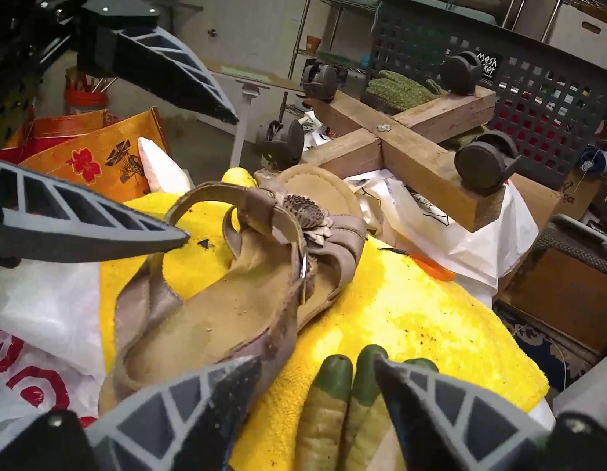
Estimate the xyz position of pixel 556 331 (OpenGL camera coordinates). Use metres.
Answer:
(1.234, -0.453, -1.559)

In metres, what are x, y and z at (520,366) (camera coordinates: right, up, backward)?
(0.182, -0.108, -0.271)

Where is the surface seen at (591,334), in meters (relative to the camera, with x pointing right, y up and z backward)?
(1.346, -0.448, -1.447)

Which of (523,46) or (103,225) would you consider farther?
(523,46)

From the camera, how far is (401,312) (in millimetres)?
270

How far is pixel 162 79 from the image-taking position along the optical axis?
0.18 meters

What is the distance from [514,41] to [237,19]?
3.08m

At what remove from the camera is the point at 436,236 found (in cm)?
40.6

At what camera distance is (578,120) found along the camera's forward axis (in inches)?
22.30

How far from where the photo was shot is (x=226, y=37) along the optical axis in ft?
10.45

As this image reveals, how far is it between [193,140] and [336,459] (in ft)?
9.99

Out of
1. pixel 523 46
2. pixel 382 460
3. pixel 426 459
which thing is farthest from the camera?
pixel 523 46

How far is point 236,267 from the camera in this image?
0.765ft

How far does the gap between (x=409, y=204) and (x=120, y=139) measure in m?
0.34

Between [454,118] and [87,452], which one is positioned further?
[454,118]

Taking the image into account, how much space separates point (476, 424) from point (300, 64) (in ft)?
9.29

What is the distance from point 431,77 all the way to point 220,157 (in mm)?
2249

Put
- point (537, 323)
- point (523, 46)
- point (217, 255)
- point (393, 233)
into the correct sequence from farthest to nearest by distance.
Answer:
point (537, 323), point (523, 46), point (393, 233), point (217, 255)

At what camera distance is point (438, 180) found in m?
0.34

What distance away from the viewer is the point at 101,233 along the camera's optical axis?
118 mm

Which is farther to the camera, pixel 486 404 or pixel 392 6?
pixel 392 6

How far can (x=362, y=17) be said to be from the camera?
7.584 feet

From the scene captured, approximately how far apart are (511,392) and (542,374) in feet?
0.34
